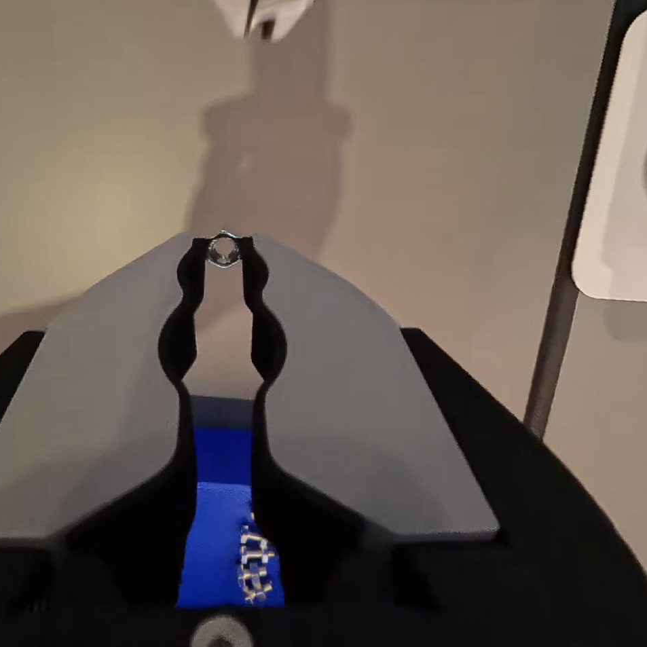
Along the viewing direction, how far away is the spot at pixel (472,301), in meters?

0.482

Where along the depth axis is the spot at pixel (108,160), counting from the camera, in meters?

0.372

Which is more close to camera, the spot at pixel (469,557) or the spot at pixel (413,340)?

spot at pixel (469,557)

Between the spot at pixel (512,620) and the spot at pixel (257,567), what's closest to the camera?

spot at pixel (512,620)

Quick check: how far is the spot at pixel (108,160) from the spot at pixel (512,620), in meters?

0.387

